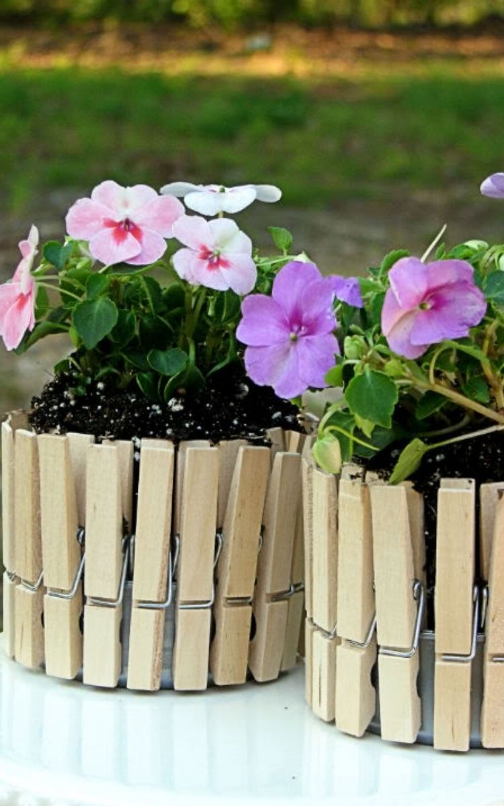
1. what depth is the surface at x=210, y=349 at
Looks like 66.0 cm.
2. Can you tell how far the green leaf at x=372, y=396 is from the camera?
Estimated at 56.7 cm.
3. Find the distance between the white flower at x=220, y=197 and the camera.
Close to 64.0 cm.
